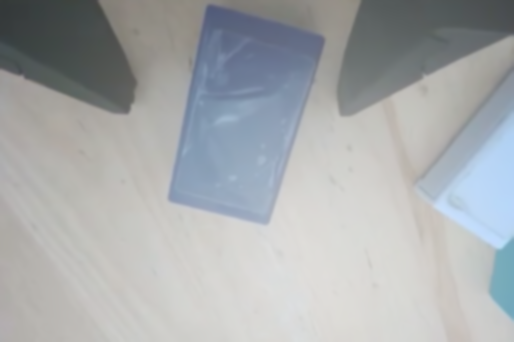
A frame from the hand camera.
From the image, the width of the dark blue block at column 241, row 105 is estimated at 3.3 centimeters.
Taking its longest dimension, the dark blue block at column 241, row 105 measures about 5.9 centimeters.
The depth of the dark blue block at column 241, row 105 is 9.4 centimeters.
